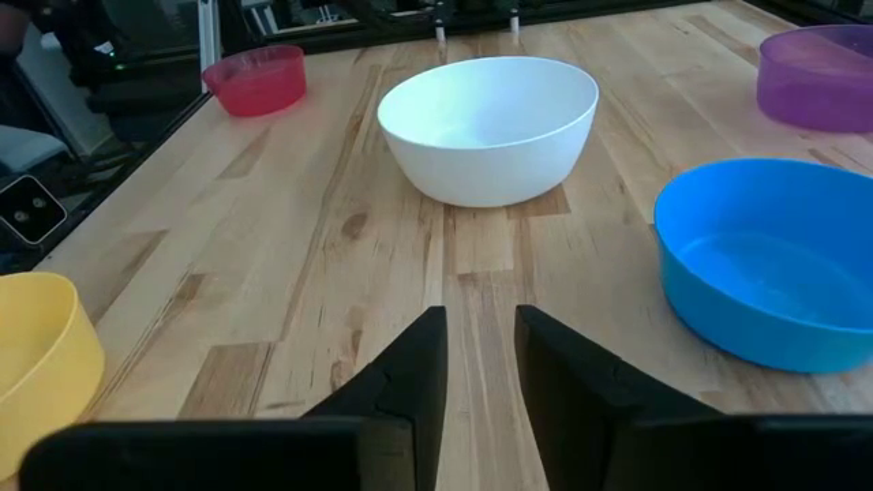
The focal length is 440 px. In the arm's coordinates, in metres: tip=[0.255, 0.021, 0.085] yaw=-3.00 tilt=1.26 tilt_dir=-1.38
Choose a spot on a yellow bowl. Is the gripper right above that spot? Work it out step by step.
Yellow bowl: pixel (52, 359)
Where the gripper would land: below the image
Error right in the image: about -0.206 m
Error up in the image: about 0.055 m
Image right, in the arm's axes = (cos(yaw), sin(yaw)) = (cos(-3.00), sin(-3.00)) = (-0.990, -0.141)
Image up, in the arm's axes = (-sin(yaw), cos(yaw)) = (0.141, -0.990)
Move = error right * image right + error up * image up = -0.206 * (-0.990, -0.141) + 0.055 * (0.141, -0.990) = (0.212, -0.025) m
New position = tip + move = (0.255, 0.021) + (0.212, -0.025) = (0.467, -0.004) m
Length of the move = sqrt(0.212^2 + (-0.025)^2) = 0.213 m
Lined up (within 0.02 m)? 0.213 >= 0.02, so no
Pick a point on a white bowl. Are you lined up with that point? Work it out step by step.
White bowl: pixel (486, 120)
Where the gripper would land: below the image
Error right in the image: about 0.018 m
Error up in the image: about 0.309 m
Image right, in the arm's axes = (cos(yaw), sin(yaw)) = (cos(-3.00), sin(-3.00)) = (-0.990, -0.141)
Image up, in the arm's axes = (-sin(yaw), cos(yaw)) = (0.141, -0.990)
Move = error right * image right + error up * image up = 0.018 * (-0.990, -0.141) + 0.309 * (0.141, -0.990) = (0.026, -0.308) m
New position = tip + move = (0.255, 0.021) + (0.026, -0.308) = (0.281, -0.287) m
Length of the move = sqrt(0.026^2 + (-0.308)^2) = 0.309 m
Lined up (within 0.02 m)? 0.309 >= 0.02, so no
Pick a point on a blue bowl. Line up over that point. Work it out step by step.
Blue bowl: pixel (765, 227)
Where the gripper would land: below the image
Error right in the image: about 0.168 m
Error up in the image: about 0.135 m
Image right, in the arm's axes = (cos(yaw), sin(yaw)) = (cos(-3.00), sin(-3.00)) = (-0.990, -0.141)
Image up, in the arm's axes = (-sin(yaw), cos(yaw)) = (0.141, -0.990)
Move = error right * image right + error up * image up = 0.168 * (-0.990, -0.141) + 0.135 * (0.141, -0.990) = (-0.147, -0.157) m
New position = tip + move = (0.255, 0.021) + (-0.147, -0.157) = (0.108, -0.136) m
Length of the move = sqrt((-0.147)^2 + (-0.157)^2) = 0.215 m
Lined up already (within 0.02 m)? 0.215 >= 0.02, so no
